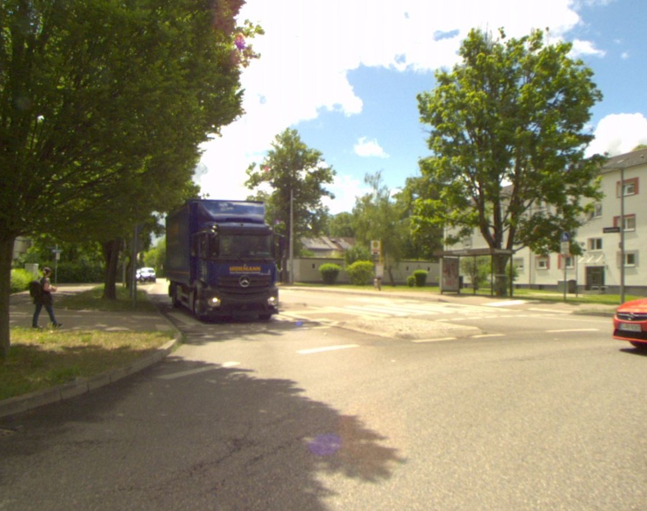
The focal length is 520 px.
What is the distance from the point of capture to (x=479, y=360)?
994cm

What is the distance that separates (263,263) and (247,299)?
3.99ft

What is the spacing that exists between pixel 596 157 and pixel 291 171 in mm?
29072

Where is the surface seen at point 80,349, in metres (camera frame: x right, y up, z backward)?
(-4.88, -1.87, -10.05)

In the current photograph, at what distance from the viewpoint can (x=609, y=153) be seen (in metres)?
29.8

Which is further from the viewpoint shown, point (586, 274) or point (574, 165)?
point (586, 274)

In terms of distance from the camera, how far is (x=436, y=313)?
20.5m

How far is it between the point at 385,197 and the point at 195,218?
3870cm

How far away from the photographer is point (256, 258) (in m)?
15.7

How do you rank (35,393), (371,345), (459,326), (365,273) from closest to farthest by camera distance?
(35,393) → (371,345) → (459,326) → (365,273)

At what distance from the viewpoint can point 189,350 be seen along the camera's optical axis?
1077 cm

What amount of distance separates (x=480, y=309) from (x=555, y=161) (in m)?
10.1

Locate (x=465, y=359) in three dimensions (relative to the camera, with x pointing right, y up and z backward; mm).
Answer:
(2611, -1972, -10031)

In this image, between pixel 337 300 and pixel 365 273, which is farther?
pixel 365 273

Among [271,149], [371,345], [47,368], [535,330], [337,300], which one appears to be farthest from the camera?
[271,149]

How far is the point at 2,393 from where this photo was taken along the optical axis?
250 inches

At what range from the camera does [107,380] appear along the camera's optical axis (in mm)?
7249

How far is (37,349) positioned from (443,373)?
7439 mm

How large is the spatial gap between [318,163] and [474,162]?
23941 mm

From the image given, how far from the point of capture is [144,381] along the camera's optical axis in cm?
787

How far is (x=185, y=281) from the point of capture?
1841 centimetres

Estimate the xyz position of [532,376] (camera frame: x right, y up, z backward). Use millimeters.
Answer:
(3174, -1870, -8281)

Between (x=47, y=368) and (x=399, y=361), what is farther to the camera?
(x=399, y=361)
